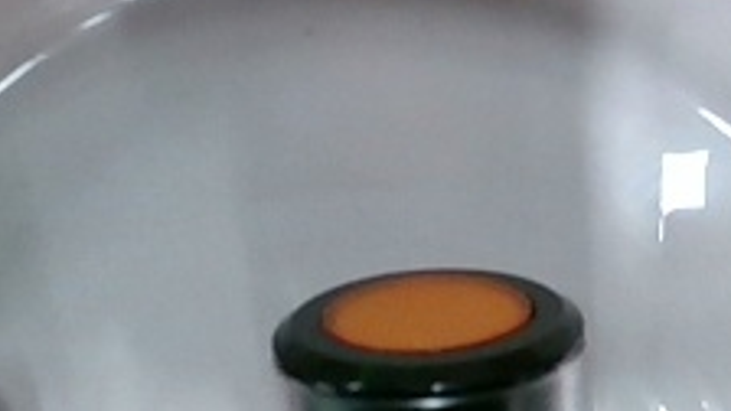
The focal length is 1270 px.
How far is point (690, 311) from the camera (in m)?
0.164
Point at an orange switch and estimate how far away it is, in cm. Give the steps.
Location: (429, 406)
Endpoints: (288, 388), (579, 388)
Span in the image = 579 - 288 = 291 px
Physical span: about 3.0 cm
Depth = focal length * physical span / span in the image = 1270 * 3.0 / 291 = 13.1 cm
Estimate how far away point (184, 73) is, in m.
0.157
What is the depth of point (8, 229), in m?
0.160
